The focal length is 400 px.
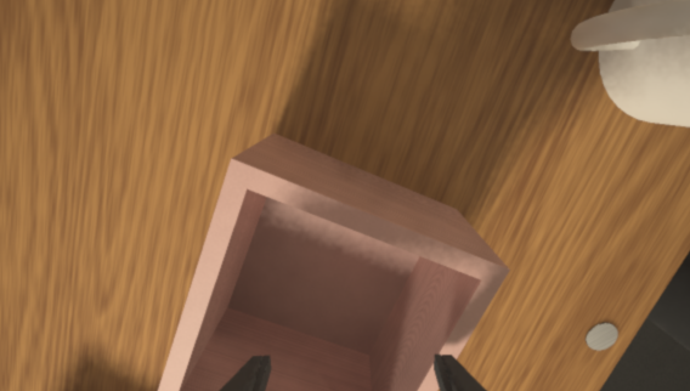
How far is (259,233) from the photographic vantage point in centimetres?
21.8

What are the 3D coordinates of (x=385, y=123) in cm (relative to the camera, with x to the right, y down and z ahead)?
(2.1, -3.5, 20.5)

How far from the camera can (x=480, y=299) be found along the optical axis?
0.14 metres

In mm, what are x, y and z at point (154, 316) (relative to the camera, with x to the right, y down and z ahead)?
(-112, 73, 235)

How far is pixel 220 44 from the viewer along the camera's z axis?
7.77 inches

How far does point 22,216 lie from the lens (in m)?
0.22

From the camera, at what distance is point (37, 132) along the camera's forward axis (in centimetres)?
20.9

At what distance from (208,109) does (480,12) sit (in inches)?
5.44

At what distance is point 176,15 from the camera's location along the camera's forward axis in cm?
19.5

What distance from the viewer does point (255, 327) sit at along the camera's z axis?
0.727 feet

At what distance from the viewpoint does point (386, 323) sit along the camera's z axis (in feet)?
0.75

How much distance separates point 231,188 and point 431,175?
11.4 cm
